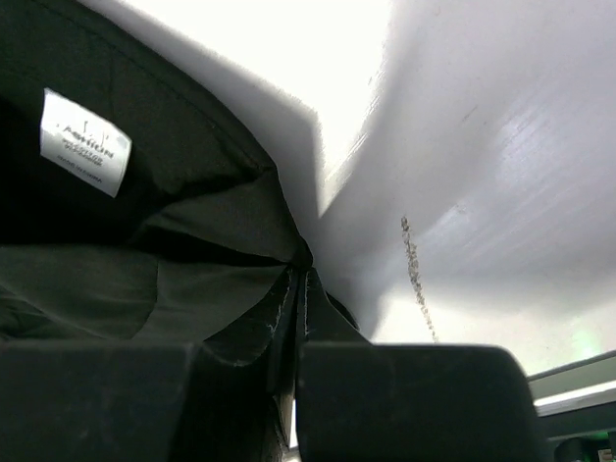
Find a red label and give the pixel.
can't see any red label
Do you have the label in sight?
yes
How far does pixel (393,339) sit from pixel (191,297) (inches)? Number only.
3.4
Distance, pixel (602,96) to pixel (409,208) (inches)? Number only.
2.1
